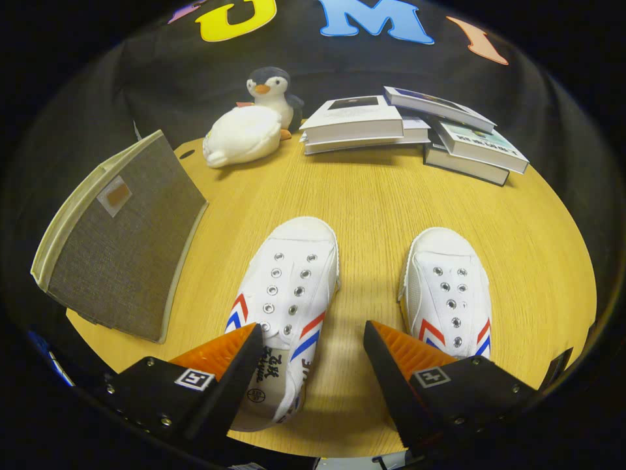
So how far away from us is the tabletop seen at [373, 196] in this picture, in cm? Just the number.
29.3
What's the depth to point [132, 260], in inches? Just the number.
7.0
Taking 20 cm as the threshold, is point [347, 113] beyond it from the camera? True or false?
True.
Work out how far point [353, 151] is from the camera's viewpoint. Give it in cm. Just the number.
38.0
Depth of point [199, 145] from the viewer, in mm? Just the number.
617
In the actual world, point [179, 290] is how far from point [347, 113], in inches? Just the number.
16.8
